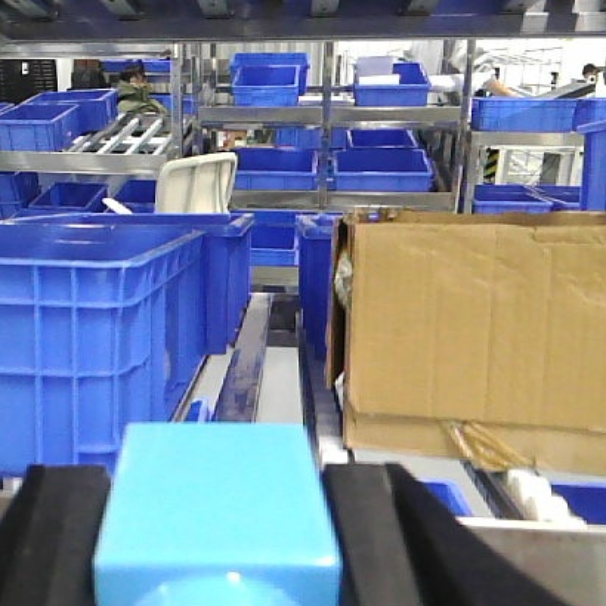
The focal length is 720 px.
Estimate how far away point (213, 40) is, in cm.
119.6
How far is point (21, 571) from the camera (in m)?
0.087
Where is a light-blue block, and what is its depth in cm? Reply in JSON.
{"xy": [216, 563], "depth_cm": 8.9}
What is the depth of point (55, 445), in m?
0.529
